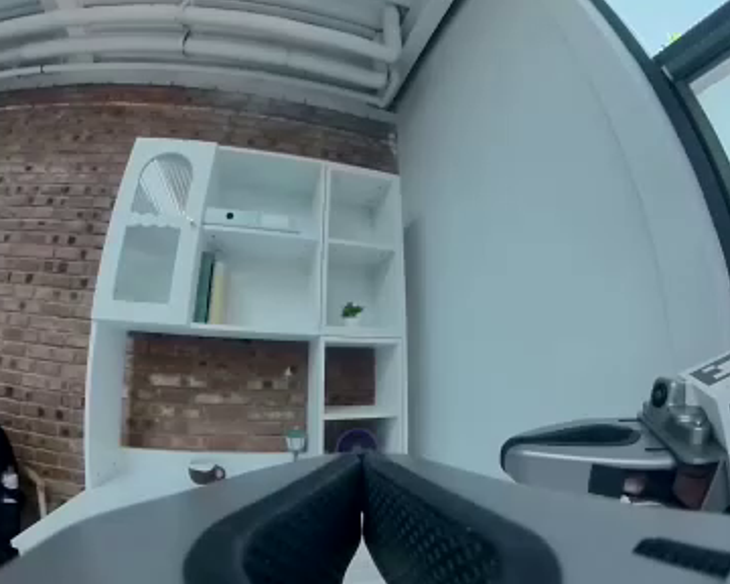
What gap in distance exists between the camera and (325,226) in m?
1.114

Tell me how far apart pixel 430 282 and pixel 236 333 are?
85.1cm

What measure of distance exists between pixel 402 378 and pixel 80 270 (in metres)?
1.419

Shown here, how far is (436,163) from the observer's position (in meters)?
1.428

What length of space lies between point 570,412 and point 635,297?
0.337 metres

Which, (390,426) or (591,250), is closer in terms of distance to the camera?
(591,250)

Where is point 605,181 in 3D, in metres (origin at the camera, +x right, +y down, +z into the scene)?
(0.626, -0.294, 0.666)

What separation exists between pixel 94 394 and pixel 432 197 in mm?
1552

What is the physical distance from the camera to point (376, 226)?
1.371m

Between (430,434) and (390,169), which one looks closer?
(430,434)

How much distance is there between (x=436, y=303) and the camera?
131.3 cm

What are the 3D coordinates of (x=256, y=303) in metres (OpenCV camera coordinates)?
(-0.440, 0.044, 1.204)

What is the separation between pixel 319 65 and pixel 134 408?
1794mm

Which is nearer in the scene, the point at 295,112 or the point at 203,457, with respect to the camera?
the point at 203,457

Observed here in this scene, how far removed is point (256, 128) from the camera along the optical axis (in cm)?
152.2

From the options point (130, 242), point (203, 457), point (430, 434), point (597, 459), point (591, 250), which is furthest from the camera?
point (430, 434)

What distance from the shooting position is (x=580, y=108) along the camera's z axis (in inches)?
28.49

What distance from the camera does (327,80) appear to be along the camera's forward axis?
4.958 ft

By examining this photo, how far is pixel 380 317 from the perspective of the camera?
1.260 meters

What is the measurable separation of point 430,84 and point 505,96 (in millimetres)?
686

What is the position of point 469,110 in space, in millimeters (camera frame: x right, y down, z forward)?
(460, -804, 1218)

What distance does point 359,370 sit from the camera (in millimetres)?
1289

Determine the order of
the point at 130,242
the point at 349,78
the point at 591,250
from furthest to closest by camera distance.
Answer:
the point at 349,78
the point at 130,242
the point at 591,250
